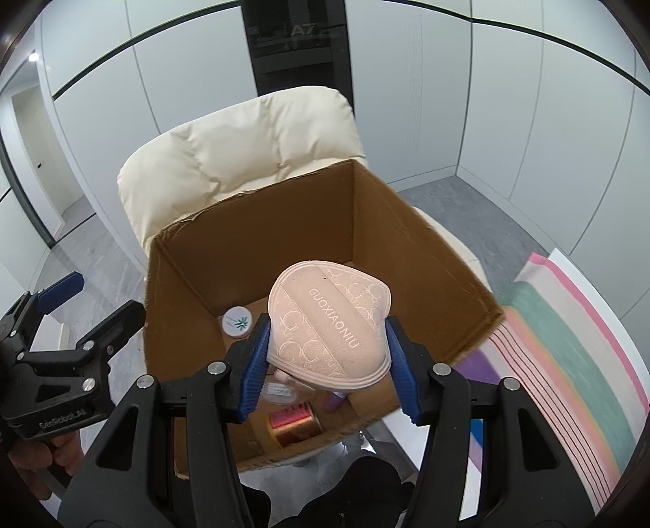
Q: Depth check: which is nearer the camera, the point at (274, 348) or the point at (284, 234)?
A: The point at (274, 348).
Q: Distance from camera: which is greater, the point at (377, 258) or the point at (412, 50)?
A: The point at (412, 50).
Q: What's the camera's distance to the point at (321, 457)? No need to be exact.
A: 552 mm.
